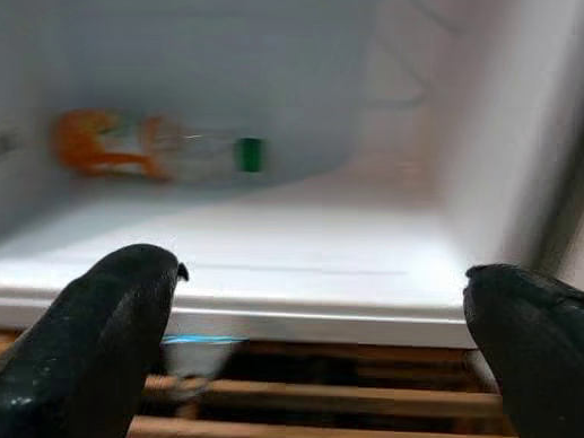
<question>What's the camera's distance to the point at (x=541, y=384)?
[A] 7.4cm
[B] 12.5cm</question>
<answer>A</answer>
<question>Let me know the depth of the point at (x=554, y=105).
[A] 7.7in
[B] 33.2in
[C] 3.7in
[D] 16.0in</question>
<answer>A</answer>
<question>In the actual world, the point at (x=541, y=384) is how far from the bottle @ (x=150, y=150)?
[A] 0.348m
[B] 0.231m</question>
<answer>A</answer>
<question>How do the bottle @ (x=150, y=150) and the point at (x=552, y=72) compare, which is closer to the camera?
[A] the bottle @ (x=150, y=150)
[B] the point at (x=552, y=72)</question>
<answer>B</answer>
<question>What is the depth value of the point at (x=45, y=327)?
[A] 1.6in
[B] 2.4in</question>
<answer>B</answer>
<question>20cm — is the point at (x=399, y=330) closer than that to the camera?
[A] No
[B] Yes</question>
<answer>A</answer>
